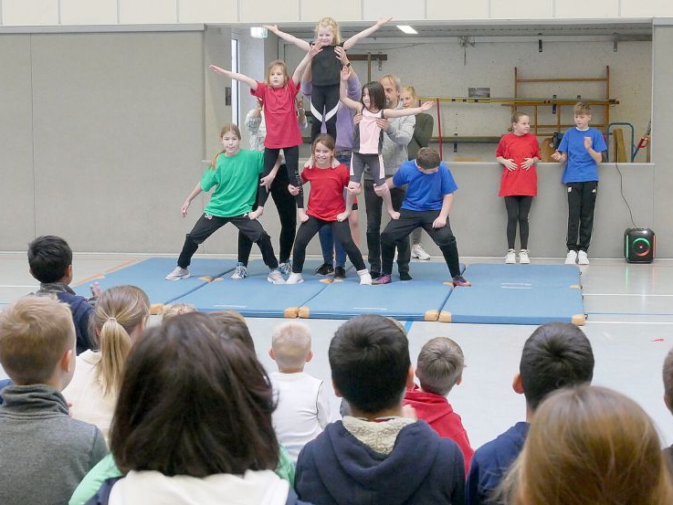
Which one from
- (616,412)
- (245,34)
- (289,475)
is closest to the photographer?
(616,412)

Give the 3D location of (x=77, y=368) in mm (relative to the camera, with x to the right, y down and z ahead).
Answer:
(-990, 443, 3963)

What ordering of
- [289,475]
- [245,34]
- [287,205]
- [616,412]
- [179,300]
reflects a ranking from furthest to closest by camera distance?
[245,34], [287,205], [179,300], [289,475], [616,412]

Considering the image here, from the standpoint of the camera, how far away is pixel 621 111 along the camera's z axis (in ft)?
56.5

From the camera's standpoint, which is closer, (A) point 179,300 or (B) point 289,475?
(B) point 289,475

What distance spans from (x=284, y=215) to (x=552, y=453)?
8708mm

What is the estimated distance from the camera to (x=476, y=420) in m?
5.35

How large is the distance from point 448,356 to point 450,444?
3.45ft

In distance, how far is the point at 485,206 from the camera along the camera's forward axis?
463 inches

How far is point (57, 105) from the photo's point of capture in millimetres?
12211

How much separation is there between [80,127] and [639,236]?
21.3 ft

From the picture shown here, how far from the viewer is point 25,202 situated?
12.4 metres

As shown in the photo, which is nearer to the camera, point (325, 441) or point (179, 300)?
point (325, 441)

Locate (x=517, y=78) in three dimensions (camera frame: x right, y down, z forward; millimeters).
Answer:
(3035, -2912, 17422)

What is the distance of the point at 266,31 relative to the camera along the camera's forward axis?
1416 cm

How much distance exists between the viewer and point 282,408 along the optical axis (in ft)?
12.4

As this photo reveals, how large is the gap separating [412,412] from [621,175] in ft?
28.2

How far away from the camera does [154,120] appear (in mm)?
12062

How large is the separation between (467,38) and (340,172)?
8603 mm

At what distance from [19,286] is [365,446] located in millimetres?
7830

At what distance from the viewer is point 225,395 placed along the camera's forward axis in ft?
6.16

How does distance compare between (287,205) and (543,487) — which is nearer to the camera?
(543,487)

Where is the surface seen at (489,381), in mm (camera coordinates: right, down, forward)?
(916, 769, 6195)
